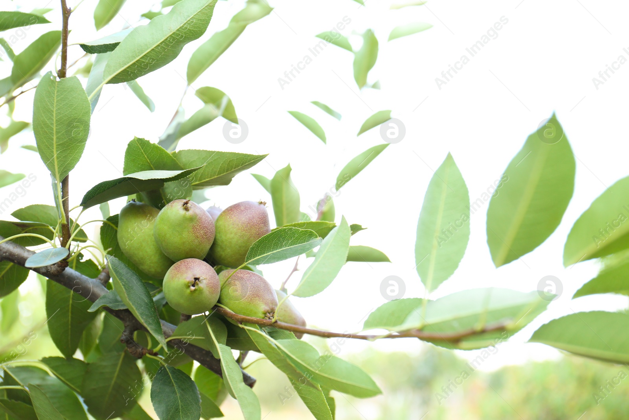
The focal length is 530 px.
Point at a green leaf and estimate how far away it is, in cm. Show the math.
Pixel: (532, 196)
Opposite edges: (498, 266), (561, 126)
Apparent size = √((561 − 498)² + (266 − 126)²) = 154 px
True size ≈ 7.8 cm
Depth = focal length × true size ÷ apparent size = 530 × 7.8 ÷ 154 = 26.8 cm
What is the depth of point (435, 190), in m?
0.329
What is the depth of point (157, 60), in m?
0.414
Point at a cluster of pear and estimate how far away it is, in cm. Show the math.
Pixel: (198, 245)
Opposite edges: (120, 213), (305, 322)
Apparent size = √((305 − 120)² + (322 − 213)²) = 215 px
True size ≈ 16.5 cm
Depth = focal length × true size ÷ apparent size = 530 × 16.5 ÷ 215 = 40.7 cm
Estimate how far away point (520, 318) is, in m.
0.269
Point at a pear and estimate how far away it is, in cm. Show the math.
Pixel: (141, 239)
Opposite edges: (127, 202), (158, 278)
Apparent size = √((158 − 127)² + (278 − 202)²) = 82 px
True size ≈ 6.5 cm
Depth = focal length × true size ÷ apparent size = 530 × 6.5 ÷ 82 = 42.0 cm
